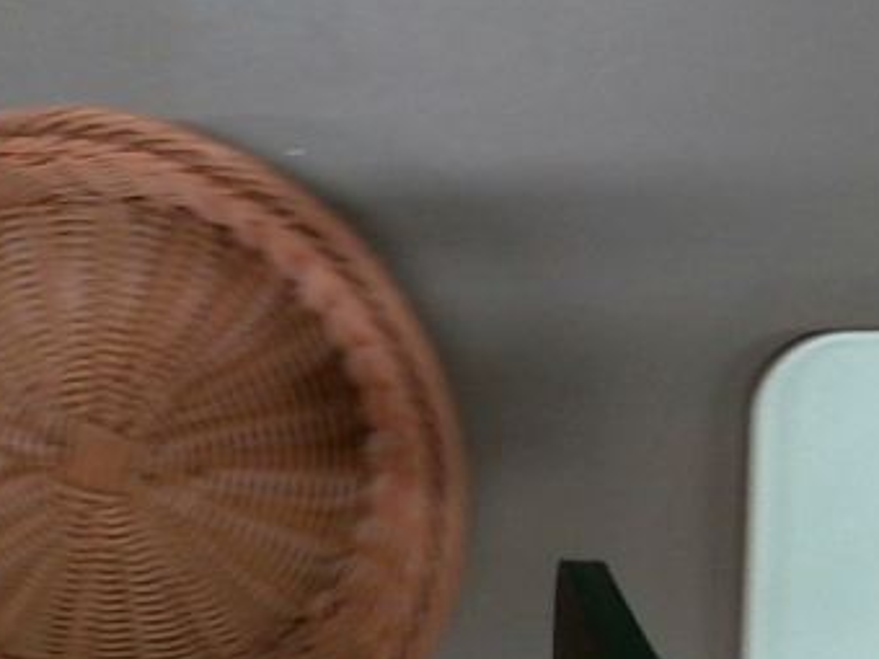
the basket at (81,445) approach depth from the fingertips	24.7 centimetres.
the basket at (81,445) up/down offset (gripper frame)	Down 7.1 centimetres.
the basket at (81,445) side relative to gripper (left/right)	Left.
